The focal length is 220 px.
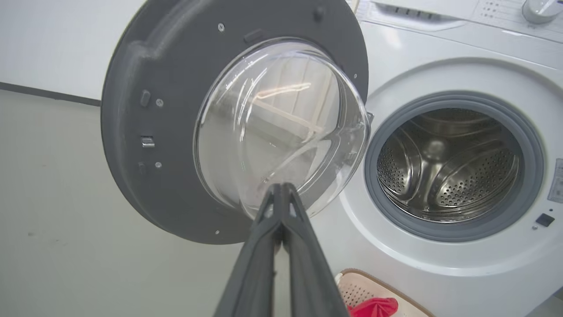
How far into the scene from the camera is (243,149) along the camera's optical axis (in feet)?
0.934

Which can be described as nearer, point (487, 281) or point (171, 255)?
point (487, 281)

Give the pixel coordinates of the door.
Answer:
(281, 127)

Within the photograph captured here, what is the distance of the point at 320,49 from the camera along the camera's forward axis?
325 millimetres

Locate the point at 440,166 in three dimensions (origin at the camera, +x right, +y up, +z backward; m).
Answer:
(0.571, 0.012, -0.770)

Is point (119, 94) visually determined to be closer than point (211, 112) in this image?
Yes

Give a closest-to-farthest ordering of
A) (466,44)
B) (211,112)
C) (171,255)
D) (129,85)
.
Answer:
(129,85), (211,112), (466,44), (171,255)

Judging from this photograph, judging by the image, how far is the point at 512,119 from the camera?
0.394 meters

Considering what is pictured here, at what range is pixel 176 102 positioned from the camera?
0.238 m

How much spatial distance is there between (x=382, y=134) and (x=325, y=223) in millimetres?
307

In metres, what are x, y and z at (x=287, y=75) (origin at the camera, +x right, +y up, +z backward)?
(0.005, 0.130, -0.293)

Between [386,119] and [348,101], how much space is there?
199mm

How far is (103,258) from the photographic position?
586 millimetres

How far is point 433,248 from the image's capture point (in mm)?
531

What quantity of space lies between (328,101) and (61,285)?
0.764 meters

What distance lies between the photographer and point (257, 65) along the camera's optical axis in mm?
266

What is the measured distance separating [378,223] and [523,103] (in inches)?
15.51

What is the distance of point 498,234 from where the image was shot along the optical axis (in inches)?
17.90
